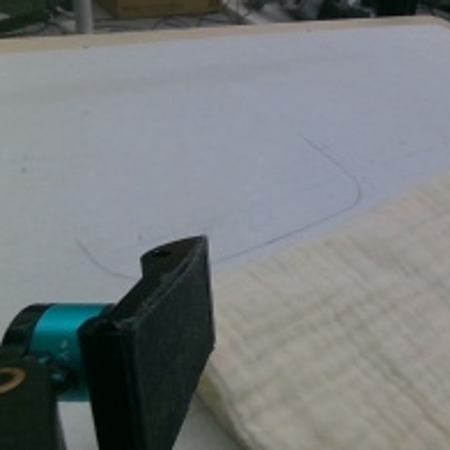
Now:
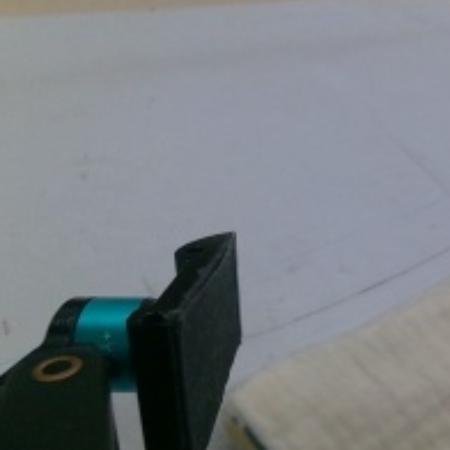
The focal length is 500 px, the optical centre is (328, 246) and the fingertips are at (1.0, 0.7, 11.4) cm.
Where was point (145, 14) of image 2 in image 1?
[79, 51]
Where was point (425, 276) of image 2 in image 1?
[323, 230]
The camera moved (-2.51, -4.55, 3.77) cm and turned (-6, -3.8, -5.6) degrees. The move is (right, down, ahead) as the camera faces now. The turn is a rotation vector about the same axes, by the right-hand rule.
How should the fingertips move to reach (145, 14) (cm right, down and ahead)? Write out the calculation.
In image 1: (79, 51)
Lens distortion: small
Without the rotation = (79, 51) rotated by (6, 3.8, 5.6) degrees = (131, -28)
Shift in y = -28 − 14 = -42 px
Pixels from centre = -28 − 246 = -274 px
Depth = (focal length × move down − pixels from centre × move ahead) ÷ shift = (500 × (-4.55) − (-274) × 3.77) ÷ (-42) = (-2275 − (-1032.98)) ÷ (-42) = -1242.02 ÷ (-42) = 29.6 cm
Right of the camera = (x − centre x) × depth ÷ focal length = (145 − 328) × 29.6 ÷ 500 = -10.8 cm
Down from the camera = (y − centre y) × depth ÷ focal length = (14 − 246) × 29.6 ÷ 500 = -13.7 cm
From the fingertips = (right, down, depth) − fingertips = (-10.8, -13.7, 29.6) − (1.0, 0.7, 11.4) = (-11.8, -14.4, 18.2) cm
Between the fingers? no
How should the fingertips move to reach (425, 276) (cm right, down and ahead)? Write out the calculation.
In image 1: (323, 230)
Lens distortion: small
Without the rotation = (323, 230) rotated by (6, 3.8, 5.6) degrees = (360, 178)
Shift in y = 178 − 276 = -98 px
Pixels from centre = 178 − 246 = -68 px
Depth = (focal length × move down − pixels from centre × move ahead) ÷ shift = (500 × (-4.55) − (-68) × 3.77) ÷ (-98) = (-2275 − (-256.36)) ÷ (-98) = -2018.64 ÷ (-98) = 20.6 cm
Right of the camera = (x − centre x) × depth ÷ focal length = (425 − 328) × 20.6 ÷ 500 = 4.0 cm
Down from the camera = (y − centre y) × depth ÷ focal length = (276 − 246) × 20.6 ÷ 500 = 1.2 cm
From the fingertips = (right, down, depth) − fingertips = (4.0, 1.2, 20.6) − (1.0, 0.7, 11.4) = (3.0, 0.5, 9.2) cm
Between the fingers? no
